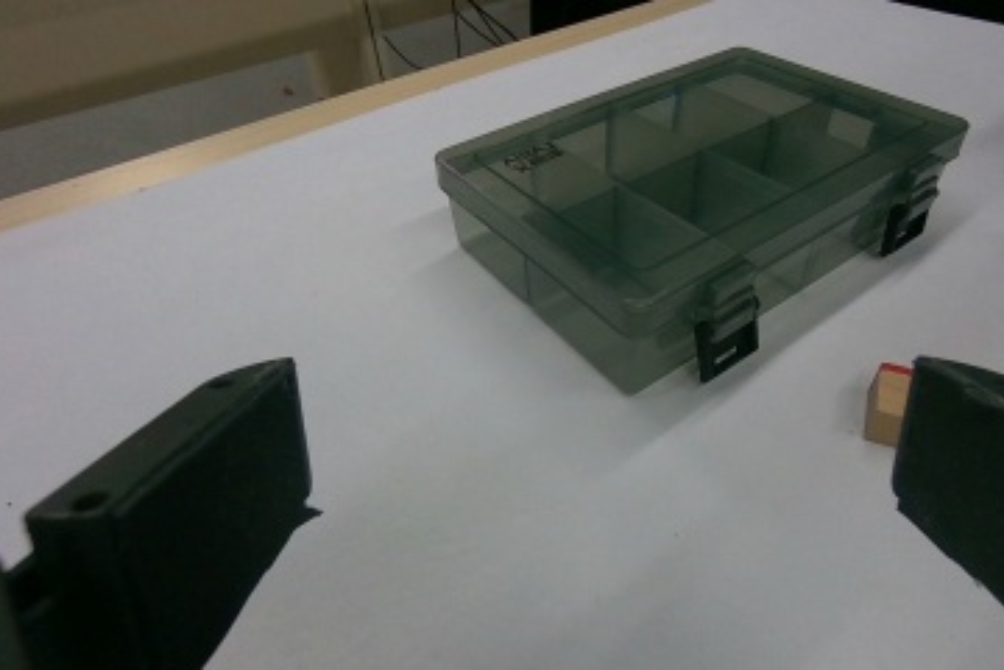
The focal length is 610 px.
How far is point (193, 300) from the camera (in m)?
0.272
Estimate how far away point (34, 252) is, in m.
0.305
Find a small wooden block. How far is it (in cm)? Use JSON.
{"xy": [891, 383], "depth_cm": 20.0}
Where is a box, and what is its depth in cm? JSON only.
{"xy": [684, 235], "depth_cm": 22.3}
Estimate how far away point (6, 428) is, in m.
0.221
